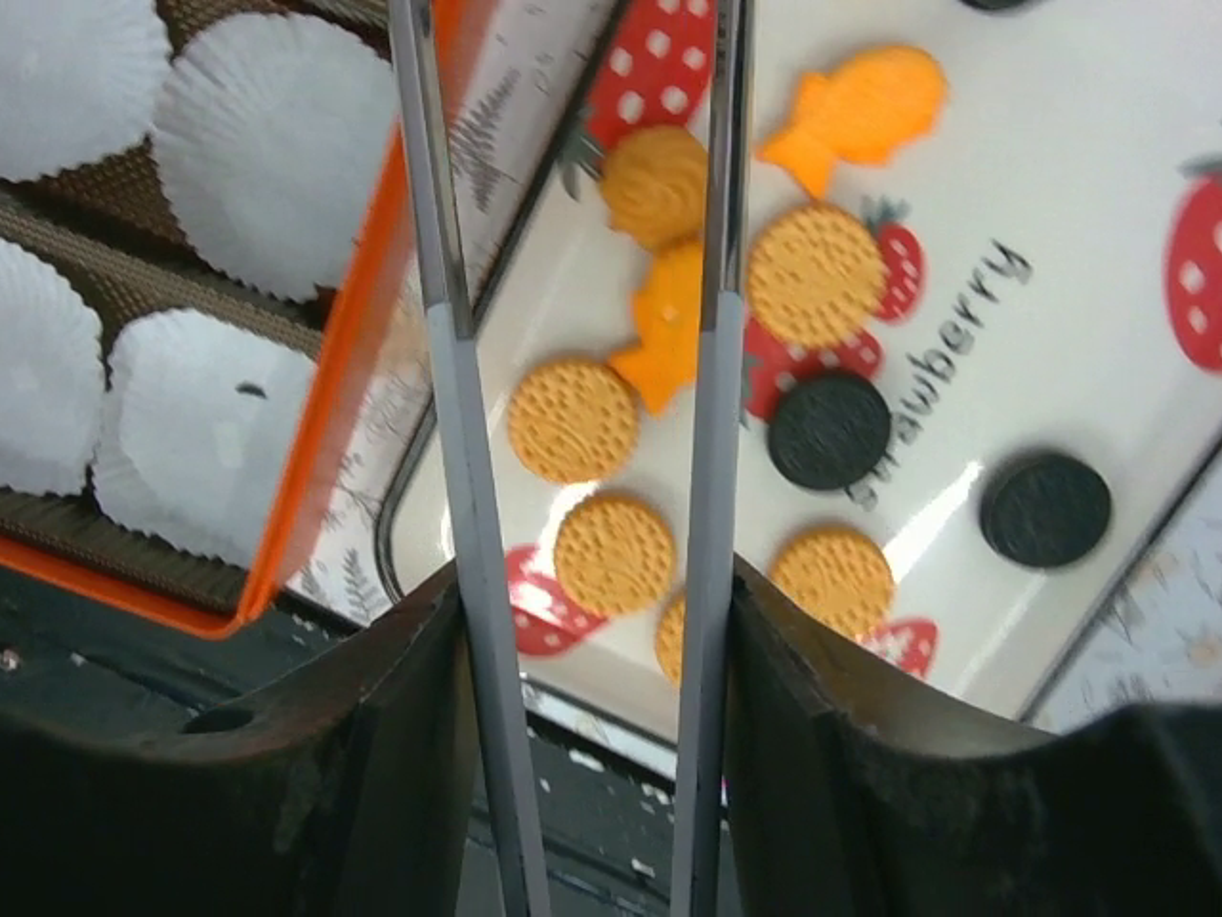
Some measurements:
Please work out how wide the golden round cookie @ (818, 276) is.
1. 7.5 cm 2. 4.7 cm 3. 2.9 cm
2
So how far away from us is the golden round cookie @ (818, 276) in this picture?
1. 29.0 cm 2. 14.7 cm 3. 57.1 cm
1
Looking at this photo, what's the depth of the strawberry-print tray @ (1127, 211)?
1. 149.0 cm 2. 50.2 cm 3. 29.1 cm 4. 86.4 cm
3
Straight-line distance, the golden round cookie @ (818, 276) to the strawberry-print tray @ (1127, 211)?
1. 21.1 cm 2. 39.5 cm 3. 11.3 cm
3
